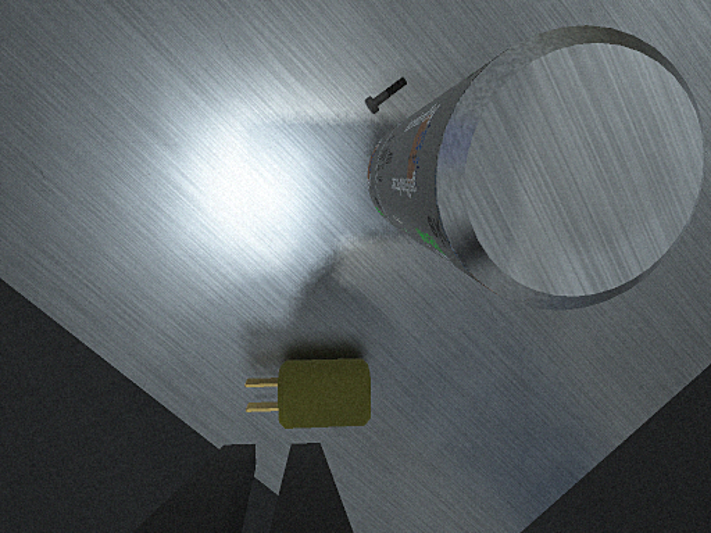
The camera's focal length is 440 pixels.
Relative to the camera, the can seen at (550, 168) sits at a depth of 0.08 m.
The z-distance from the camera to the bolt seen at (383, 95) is 0.20 m.
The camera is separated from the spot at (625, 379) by 0.24 m.
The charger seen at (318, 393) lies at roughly 0.20 m from the camera.
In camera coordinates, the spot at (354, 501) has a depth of 0.24 m.
